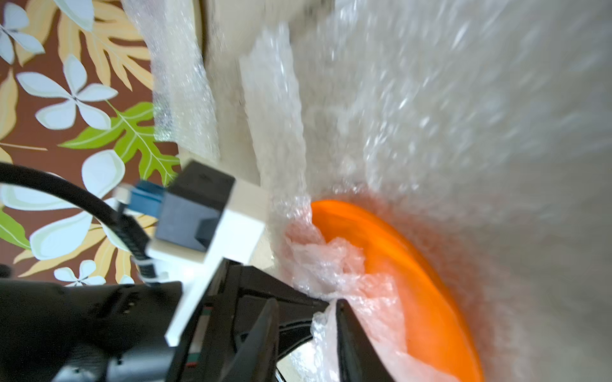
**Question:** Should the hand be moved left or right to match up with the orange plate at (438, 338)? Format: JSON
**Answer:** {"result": "right"}

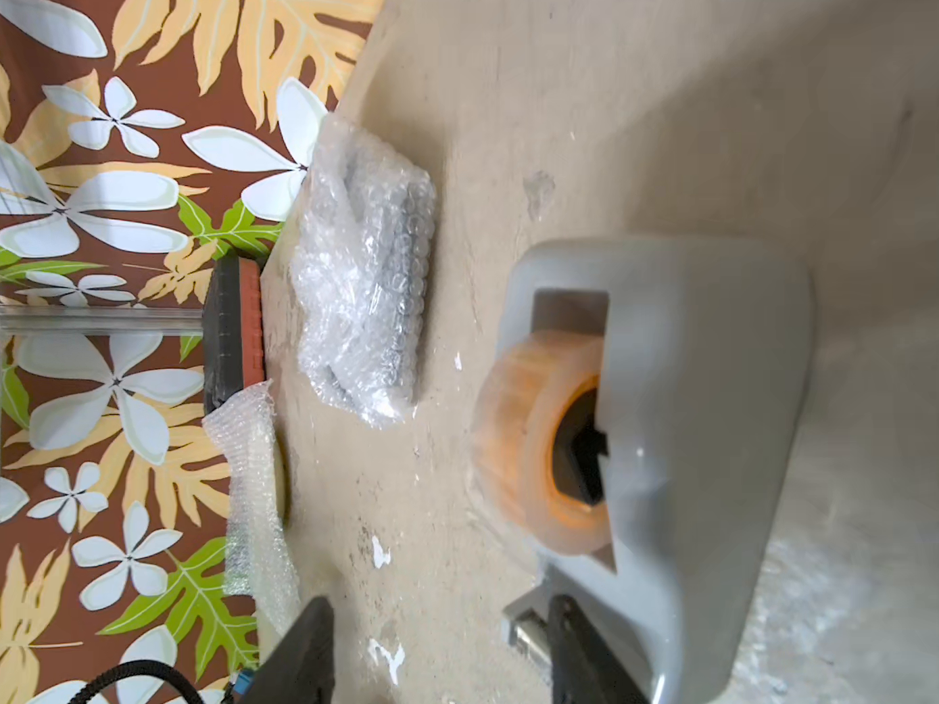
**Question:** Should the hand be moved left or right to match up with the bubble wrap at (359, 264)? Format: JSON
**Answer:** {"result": "left"}

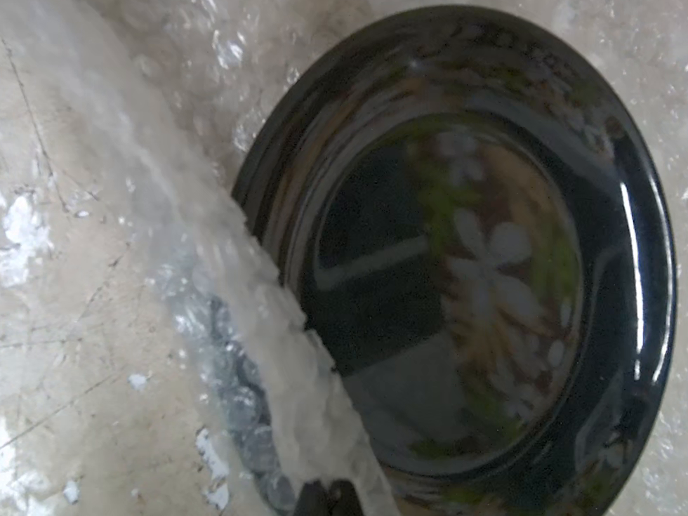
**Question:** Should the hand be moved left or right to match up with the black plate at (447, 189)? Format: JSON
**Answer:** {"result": "right"}

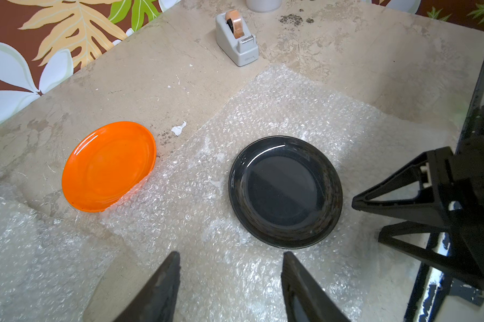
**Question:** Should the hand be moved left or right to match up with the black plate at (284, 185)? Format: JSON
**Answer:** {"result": "right"}

